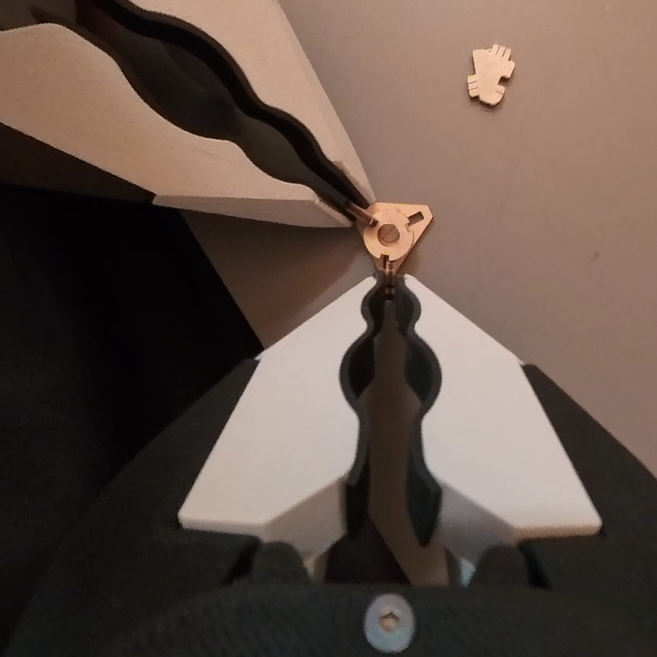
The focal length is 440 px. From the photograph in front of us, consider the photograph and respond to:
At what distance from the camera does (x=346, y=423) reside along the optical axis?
0.265ft

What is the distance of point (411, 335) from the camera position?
0.334ft

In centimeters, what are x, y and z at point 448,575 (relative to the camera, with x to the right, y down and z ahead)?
(5.4, 10.6, 18.7)

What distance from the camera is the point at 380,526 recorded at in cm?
19.2

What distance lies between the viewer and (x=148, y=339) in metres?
0.19

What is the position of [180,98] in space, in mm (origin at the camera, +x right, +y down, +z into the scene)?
(-51, -85, 171)

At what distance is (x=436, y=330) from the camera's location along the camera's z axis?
102mm

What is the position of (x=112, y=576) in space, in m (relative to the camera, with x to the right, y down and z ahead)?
(-0.027, 0.032, 0.064)

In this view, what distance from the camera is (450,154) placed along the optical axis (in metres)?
0.15

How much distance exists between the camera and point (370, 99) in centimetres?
15.1

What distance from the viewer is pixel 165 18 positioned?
10.7 cm

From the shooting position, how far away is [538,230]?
144 millimetres
